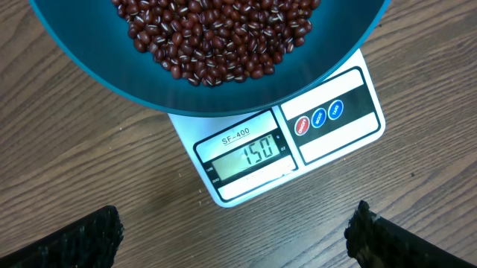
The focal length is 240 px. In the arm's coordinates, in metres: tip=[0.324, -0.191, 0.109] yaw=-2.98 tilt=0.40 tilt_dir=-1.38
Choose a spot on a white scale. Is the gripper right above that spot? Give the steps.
White scale: pixel (252, 150)
Spot straight below the gripper: (239, 168)
Gap right in the picture ~ 0.011 m
Gap up in the picture ~ 0.015 m
Picture right, in the arm's axes = (cos(yaw), sin(yaw)) = (cos(-2.98), sin(-2.98)) = (-0.987, -0.161)
Picture up, in the arm's axes = (-sin(yaw), cos(yaw)) = (0.161, -0.987)
Move = gap right * picture right + gap up * picture up = 0.011 * (-0.987, -0.161) + 0.015 * (0.161, -0.987) = (-0.008, -0.017) m
Goal = tip + move = (0.324, -0.191) + (-0.008, -0.017) = (0.316, -0.208) m
Length of the move = sqrt((-0.008)**2 + (-0.017)**2) = 0.019 m
Lined up (within 0.02 m)? 0.019 < 0.02, so yes
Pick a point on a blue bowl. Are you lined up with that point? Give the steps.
Blue bowl: pixel (86, 28)
Spot straight below the gripper: (239, 168)
Gap right in the picture ~ -0.081 m
Gap up in the picture ~ 0.087 m
Picture right, in the arm's axes = (cos(yaw), sin(yaw)) = (cos(-2.98), sin(-2.98)) = (-0.987, -0.161)
Picture up, in the arm's axes = (-sin(yaw), cos(yaw)) = (0.161, -0.987)
Move = gap right * picture right + gap up * picture up = -0.081 * (-0.987, -0.161) + 0.087 * (0.161, -0.987) = (0.094, -0.073) m
Goal = tip + move = (0.324, -0.191) + (0.094, -0.073) = (0.418, -0.264) m
Length of the move = sqrt(0.094**2 + (-0.073)**2) = 0.119 m
Lined up (within 0.02 m)? 0.119 >= 0.02, so no
